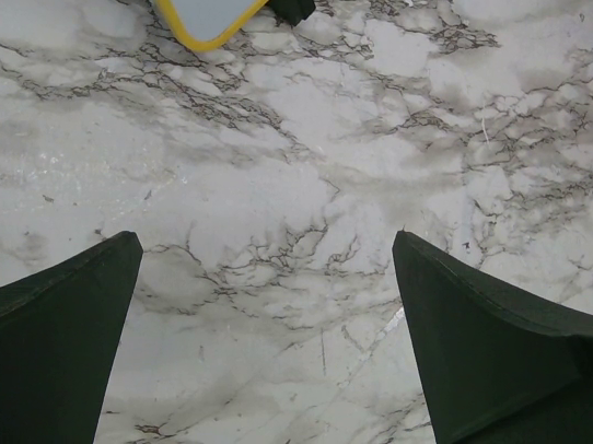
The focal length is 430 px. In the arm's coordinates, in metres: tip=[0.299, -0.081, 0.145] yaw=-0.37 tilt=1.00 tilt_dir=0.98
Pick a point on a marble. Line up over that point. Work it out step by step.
Marble: at (449, 102)
Spot straight below the gripper: (208, 234)
Gap right in the image ≈ 0.187 m
Gap up in the image ≈ 0.102 m
Image right, in the arm's axes = (cos(yaw), sin(yaw)) = (cos(-0.37), sin(-0.37)) = (0.932, -0.362)
Image up, in the arm's axes = (-sin(yaw), cos(yaw)) = (0.362, 0.932)
Move = gap right × image right + gap up × image up = 0.187 × (0.932, -0.362) + 0.102 × (0.362, 0.932) = (0.211, 0.027) m
Target = tip + move = (0.299, -0.081) + (0.211, 0.027) = (0.510, -0.054) m
Length of the move = √(0.211² + 0.027²) = 0.213 m
Lined up to begin with (within 0.02 m)? 0.213 ≥ 0.02, so no
